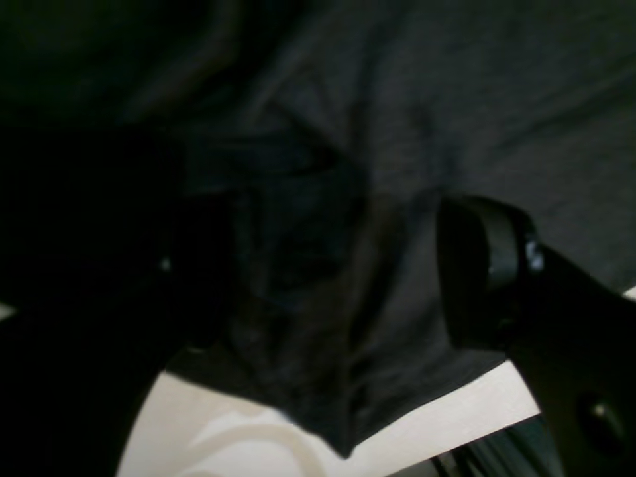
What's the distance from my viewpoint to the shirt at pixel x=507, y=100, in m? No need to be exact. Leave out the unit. 0.13
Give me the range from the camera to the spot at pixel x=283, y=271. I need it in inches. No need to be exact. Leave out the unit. 5
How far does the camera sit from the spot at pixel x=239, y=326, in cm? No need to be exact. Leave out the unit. 14
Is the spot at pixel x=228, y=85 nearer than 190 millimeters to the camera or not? Yes.
